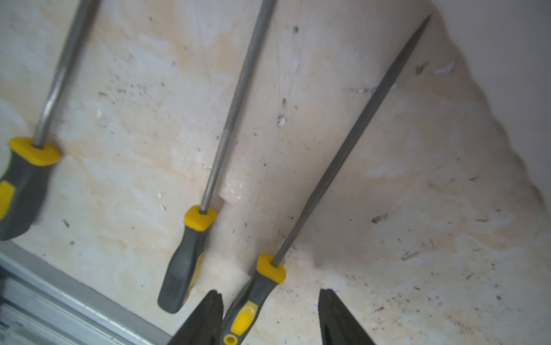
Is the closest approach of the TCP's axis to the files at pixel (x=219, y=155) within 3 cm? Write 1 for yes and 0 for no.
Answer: 0
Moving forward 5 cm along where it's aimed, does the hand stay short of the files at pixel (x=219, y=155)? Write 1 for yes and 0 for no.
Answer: 0
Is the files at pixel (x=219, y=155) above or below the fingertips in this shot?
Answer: above
